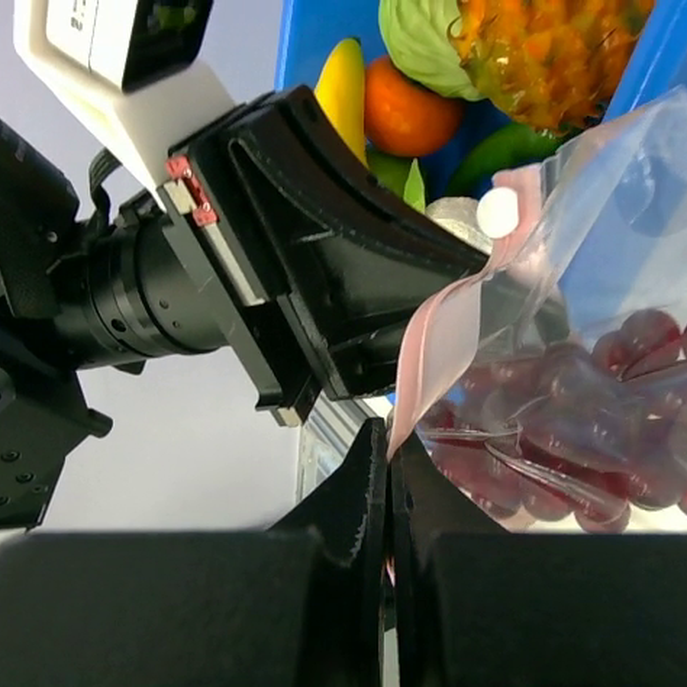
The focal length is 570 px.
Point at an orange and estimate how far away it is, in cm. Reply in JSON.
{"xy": [410, 122], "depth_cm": 40.2}
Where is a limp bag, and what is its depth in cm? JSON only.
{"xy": [645, 354], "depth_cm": 18.1}
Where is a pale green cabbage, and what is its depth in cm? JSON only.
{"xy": [413, 25], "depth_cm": 33.9}
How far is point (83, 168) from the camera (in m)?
0.506
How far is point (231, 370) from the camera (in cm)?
72.0
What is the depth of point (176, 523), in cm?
78.8
